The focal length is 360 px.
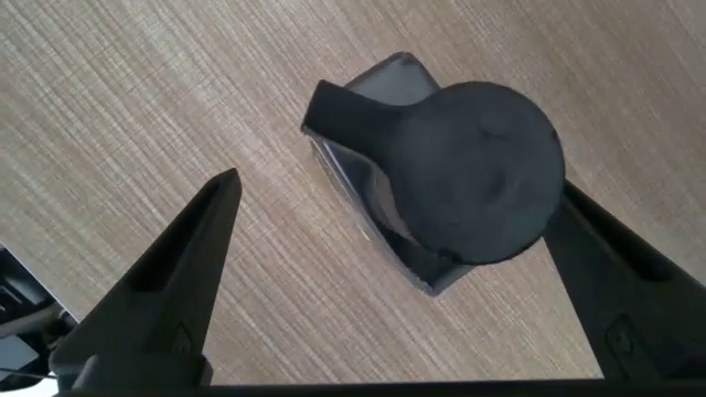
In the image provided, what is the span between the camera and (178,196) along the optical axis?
6.72 inches

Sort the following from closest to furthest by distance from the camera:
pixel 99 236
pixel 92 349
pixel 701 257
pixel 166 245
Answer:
pixel 92 349
pixel 166 245
pixel 99 236
pixel 701 257

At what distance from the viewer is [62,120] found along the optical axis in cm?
16.6

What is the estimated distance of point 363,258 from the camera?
183mm

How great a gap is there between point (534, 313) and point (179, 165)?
19.9cm

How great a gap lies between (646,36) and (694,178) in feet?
0.28

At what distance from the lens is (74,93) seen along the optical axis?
0.17 meters

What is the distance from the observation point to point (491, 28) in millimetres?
190

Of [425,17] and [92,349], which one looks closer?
[92,349]

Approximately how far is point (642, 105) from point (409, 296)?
17.1 centimetres

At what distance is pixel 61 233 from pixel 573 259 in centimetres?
20.5

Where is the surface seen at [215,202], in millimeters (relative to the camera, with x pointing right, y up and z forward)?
(-39, -2, 103)

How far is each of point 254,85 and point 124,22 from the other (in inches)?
2.61

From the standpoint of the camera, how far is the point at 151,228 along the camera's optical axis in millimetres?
169

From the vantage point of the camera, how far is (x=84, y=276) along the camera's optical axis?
16.4cm

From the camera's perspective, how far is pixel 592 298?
89mm

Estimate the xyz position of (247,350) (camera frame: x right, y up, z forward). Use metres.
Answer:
(-0.050, -0.074, 0.173)

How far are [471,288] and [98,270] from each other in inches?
7.17

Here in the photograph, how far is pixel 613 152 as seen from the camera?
0.20 meters

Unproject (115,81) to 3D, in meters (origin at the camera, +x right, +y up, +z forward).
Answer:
(-0.112, 0.055, 0.169)

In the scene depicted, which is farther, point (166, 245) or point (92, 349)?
point (166, 245)

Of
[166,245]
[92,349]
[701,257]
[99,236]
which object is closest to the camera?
[92,349]

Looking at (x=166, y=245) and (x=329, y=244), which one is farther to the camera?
(x=329, y=244)
